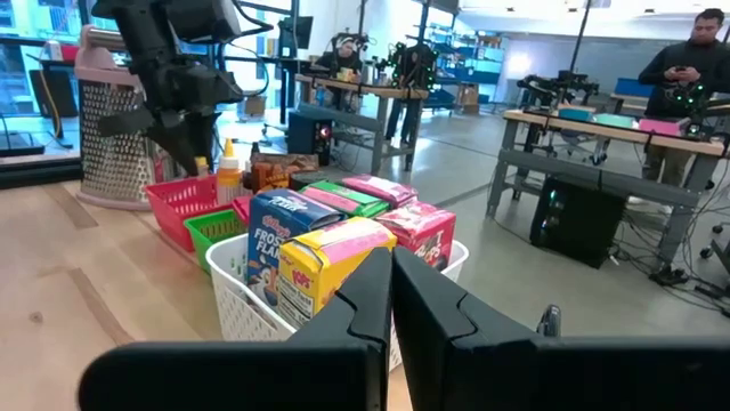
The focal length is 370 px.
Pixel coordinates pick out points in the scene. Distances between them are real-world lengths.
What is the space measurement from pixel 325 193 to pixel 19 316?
0.286 meters

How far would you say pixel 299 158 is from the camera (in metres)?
0.445

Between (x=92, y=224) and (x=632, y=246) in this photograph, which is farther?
(x=632, y=246)

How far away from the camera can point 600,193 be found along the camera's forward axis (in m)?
1.813

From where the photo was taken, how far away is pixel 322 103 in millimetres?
2888

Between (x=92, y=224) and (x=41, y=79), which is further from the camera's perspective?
(x=41, y=79)

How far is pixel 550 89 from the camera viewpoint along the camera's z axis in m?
1.845

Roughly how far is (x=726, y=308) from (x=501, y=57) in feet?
9.762

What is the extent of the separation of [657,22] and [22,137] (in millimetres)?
5383

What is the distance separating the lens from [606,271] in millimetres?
1867

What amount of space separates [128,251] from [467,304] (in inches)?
18.46

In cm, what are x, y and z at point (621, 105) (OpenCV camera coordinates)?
(200.7, -78.8, 286.2)

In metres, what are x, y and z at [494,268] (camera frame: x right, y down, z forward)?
(0.624, 0.300, 1.771)

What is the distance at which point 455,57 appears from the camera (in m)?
3.796

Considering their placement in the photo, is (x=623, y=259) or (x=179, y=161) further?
(x=623, y=259)

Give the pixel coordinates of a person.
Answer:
(690, 62)

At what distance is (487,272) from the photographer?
1.729 meters

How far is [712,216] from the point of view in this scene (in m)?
2.711
